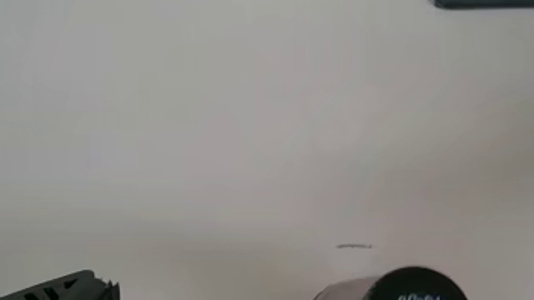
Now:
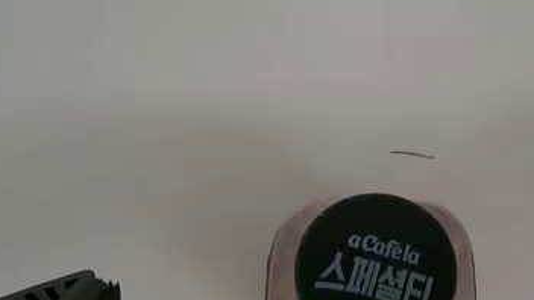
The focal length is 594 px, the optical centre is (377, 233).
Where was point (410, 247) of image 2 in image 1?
[439, 298]
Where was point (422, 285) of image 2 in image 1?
out of view
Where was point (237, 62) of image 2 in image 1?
[193, 187]
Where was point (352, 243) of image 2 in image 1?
out of view
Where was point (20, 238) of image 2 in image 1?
out of view
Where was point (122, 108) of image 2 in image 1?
[91, 238]
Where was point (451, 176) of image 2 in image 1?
[391, 260]
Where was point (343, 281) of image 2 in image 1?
out of view
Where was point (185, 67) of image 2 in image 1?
[147, 196]
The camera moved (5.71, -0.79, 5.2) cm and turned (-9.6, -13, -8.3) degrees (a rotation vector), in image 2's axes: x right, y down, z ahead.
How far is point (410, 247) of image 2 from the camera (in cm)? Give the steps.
Match in image 1: (439, 298)
Lens distortion: small
With the camera's turn undone = (439, 298) rotated by (9.6, 13, 8.3) degrees = (577, 218)
Shift in x = 577 - 410 = 167 px
Pixels from centre = 577 - 377 = 200 px
Depth = (focal length × move right - pixels from centre × move ahead) / shift = (594 × 5.71 - 200 × 5.2) / 167 = (3391.74 - 1040) / 167 = 2351.74 / 167 = 14.1 cm
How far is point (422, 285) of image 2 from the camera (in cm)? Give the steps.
Match in image 1: out of view, so can't triangulate
Estimated depth ≈ 13.8 cm
